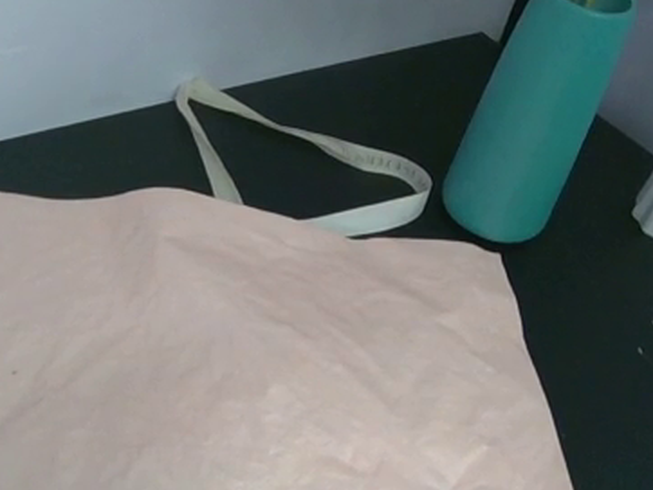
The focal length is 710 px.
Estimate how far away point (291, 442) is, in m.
0.452
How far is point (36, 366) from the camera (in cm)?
46.3
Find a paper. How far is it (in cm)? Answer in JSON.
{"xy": [258, 440], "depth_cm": 44.8}
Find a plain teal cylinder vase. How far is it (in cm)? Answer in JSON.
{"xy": [551, 76], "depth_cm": 51.4}
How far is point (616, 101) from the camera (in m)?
0.849
